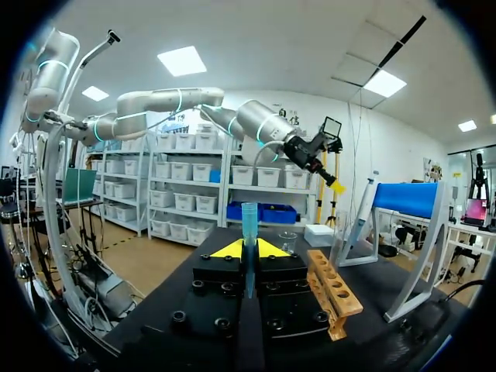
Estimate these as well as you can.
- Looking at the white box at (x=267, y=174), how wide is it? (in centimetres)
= 24.6
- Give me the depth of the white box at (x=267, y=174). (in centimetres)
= 198.2
